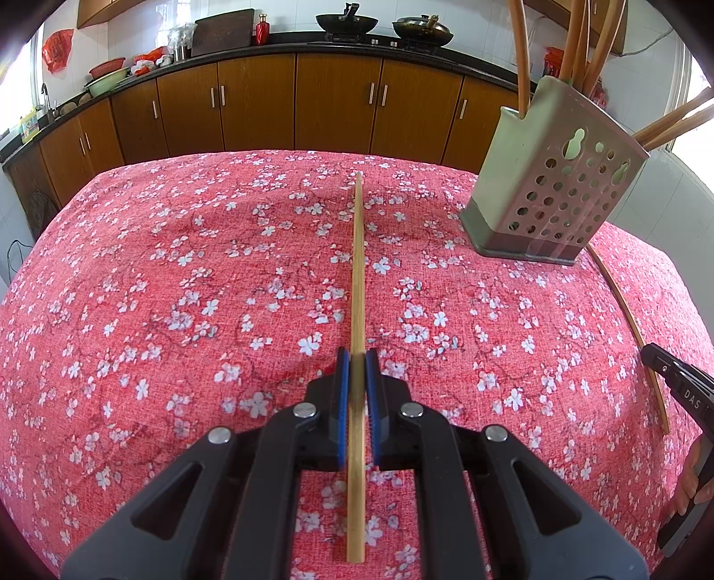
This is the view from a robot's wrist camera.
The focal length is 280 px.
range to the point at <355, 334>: 13.0 centimetres.
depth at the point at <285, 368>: 12.1 centimetres.
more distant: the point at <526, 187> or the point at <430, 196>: The point at <430, 196>.
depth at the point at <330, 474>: 9.4 centimetres.
